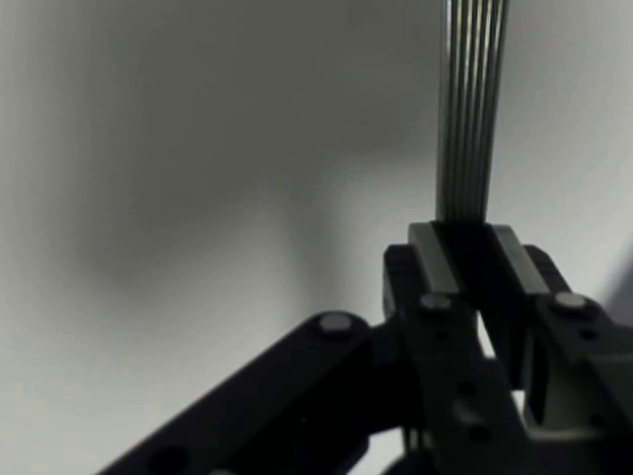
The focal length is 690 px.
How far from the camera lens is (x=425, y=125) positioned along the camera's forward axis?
0.277 m

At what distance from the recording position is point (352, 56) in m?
0.272

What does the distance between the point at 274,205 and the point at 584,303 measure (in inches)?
7.80

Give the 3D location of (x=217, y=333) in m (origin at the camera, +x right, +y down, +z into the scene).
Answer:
(-0.049, 0.047, 0.348)

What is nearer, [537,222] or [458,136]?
[458,136]

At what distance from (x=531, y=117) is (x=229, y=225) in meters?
0.141

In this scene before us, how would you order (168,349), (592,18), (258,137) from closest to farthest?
(592,18)
(258,137)
(168,349)

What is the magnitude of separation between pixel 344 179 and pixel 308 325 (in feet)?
0.578

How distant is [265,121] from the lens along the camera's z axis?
11.55 inches

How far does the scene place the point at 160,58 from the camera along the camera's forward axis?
293mm

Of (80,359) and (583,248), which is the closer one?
(583,248)

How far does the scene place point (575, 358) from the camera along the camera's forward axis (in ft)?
0.357

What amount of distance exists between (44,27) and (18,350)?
18.2 cm

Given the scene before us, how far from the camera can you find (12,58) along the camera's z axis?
31.1cm

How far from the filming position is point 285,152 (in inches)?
11.69

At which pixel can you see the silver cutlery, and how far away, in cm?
[477, 12], 14.4 cm

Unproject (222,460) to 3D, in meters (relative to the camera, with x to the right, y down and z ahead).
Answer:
(-0.012, 0.029, 0.092)

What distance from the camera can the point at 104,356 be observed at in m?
0.373
